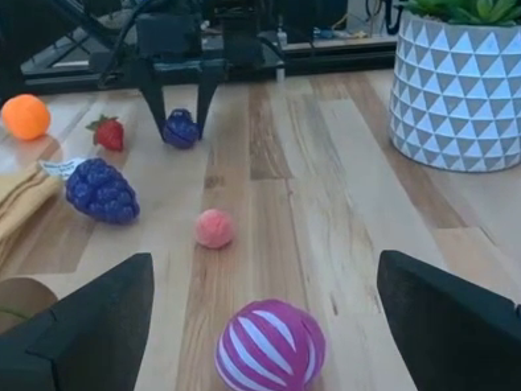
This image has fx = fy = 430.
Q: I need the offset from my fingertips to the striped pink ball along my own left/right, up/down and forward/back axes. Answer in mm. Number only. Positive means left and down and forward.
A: [-9, 78, 63]
